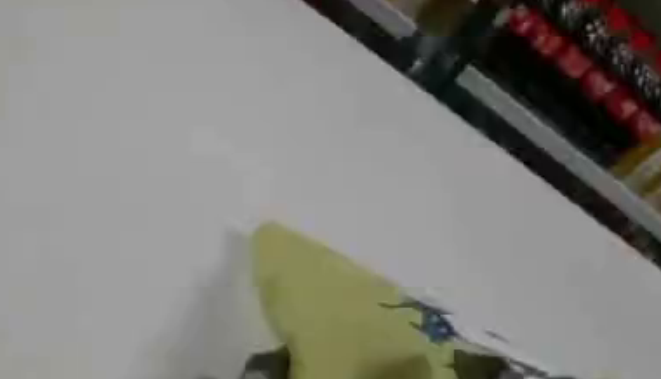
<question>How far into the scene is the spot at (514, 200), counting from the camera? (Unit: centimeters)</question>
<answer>about 52.9 cm</answer>
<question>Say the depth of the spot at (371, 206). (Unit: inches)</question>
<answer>about 14.1 in</answer>
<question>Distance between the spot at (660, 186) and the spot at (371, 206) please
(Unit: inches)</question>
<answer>about 43.6 in</answer>
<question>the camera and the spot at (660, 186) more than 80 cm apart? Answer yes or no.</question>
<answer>yes</answer>
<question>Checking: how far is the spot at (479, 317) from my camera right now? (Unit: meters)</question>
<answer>about 0.344 m</answer>
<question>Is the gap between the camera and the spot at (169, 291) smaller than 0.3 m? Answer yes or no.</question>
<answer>yes</answer>
